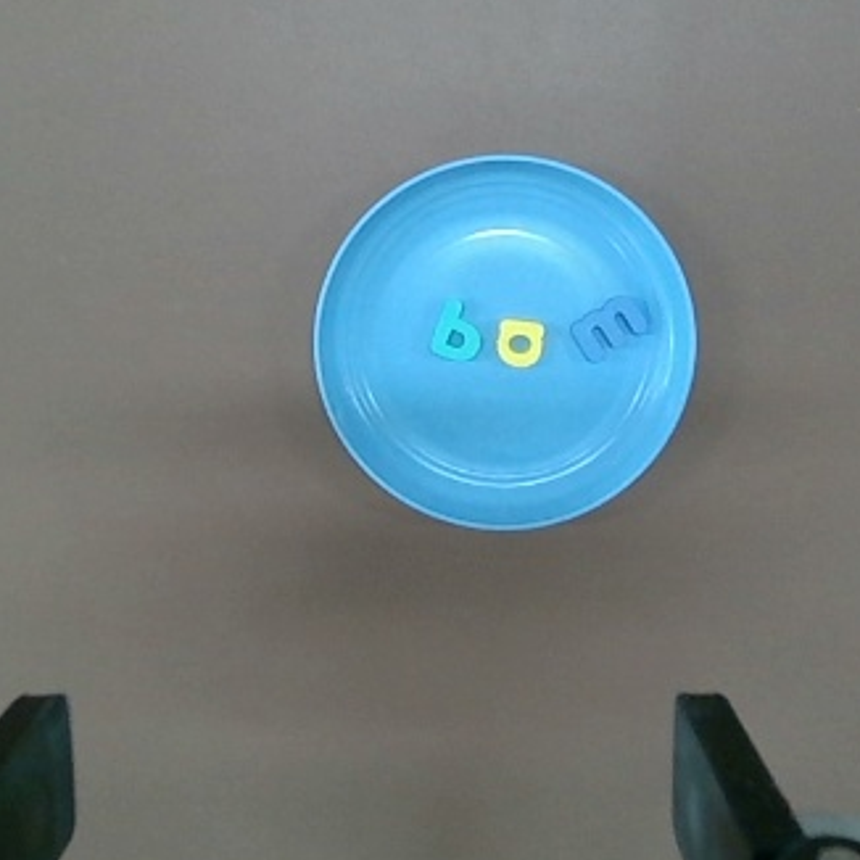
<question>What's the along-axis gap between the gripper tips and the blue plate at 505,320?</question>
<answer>0.383 meters</answer>
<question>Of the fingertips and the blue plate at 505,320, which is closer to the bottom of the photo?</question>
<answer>the fingertips</answer>
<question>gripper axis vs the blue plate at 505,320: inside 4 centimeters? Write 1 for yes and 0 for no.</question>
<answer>0</answer>
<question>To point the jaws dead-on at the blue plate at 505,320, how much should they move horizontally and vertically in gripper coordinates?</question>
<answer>0.044 meters right / 0.034 meters up</answer>
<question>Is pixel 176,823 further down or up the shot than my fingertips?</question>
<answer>down</answer>
